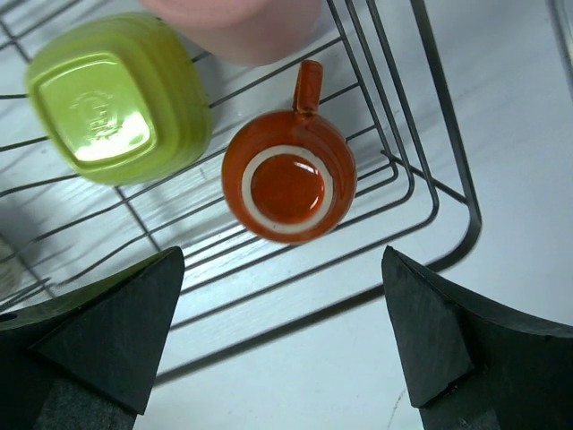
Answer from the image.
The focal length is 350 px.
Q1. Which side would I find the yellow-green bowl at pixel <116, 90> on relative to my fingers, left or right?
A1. left

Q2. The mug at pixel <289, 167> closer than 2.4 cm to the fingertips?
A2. No.

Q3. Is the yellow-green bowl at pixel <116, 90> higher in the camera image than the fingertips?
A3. Yes.

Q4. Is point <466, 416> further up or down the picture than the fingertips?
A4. Down.

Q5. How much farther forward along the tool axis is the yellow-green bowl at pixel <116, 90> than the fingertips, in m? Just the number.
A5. 0.088

